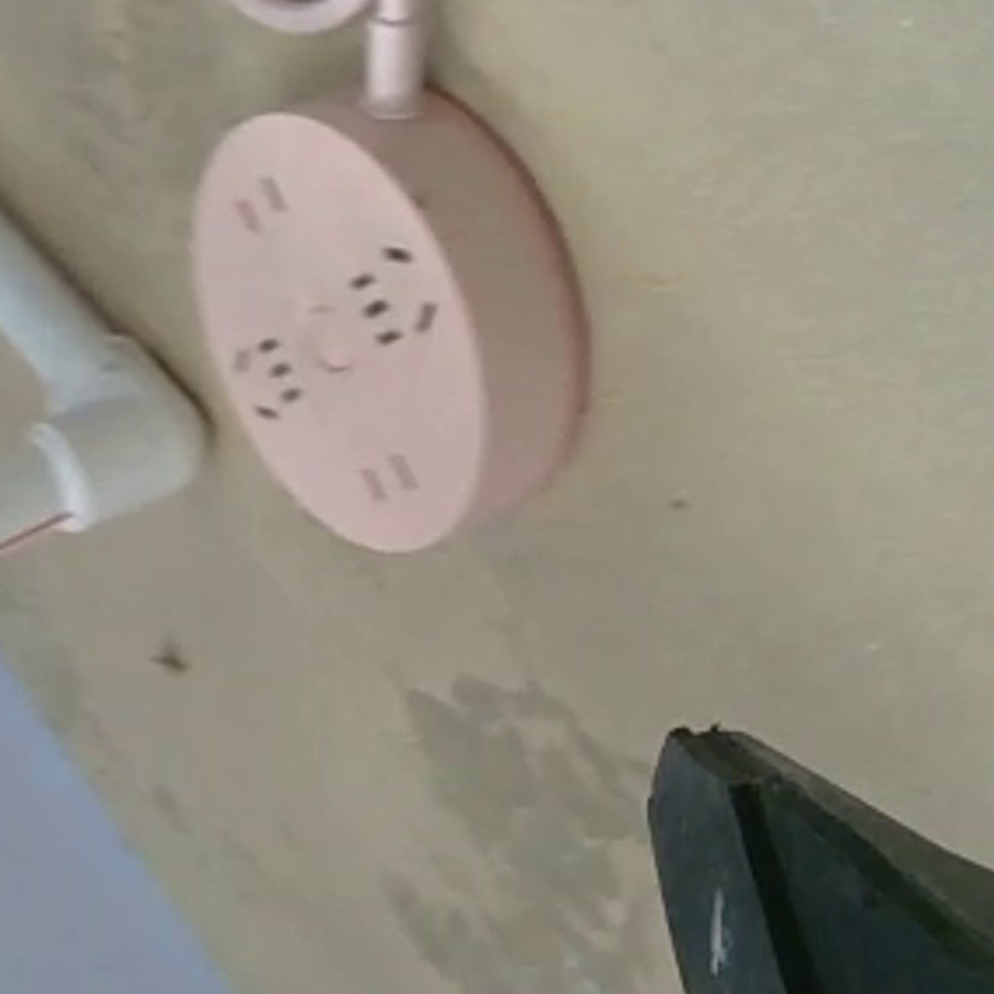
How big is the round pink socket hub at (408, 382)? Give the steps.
Actual size ≈ 9.3 cm
Edges: (338, 104), (447, 538)
Size in pixels = sqrt((447 - 338)^2 + (538 - 104)^2) = 447 px
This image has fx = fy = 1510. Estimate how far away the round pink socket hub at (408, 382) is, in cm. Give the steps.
Depth = focal length * actual size / size in pixels = 1510 * 9.3 / 447 = 31.4 cm
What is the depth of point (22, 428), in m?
0.574
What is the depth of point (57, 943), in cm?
67.4
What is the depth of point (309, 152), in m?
0.311
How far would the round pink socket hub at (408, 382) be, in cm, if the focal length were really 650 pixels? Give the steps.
Depth = focal length * actual size / size in pixels = 650 * 9.3 / 447 = 13.5 cm
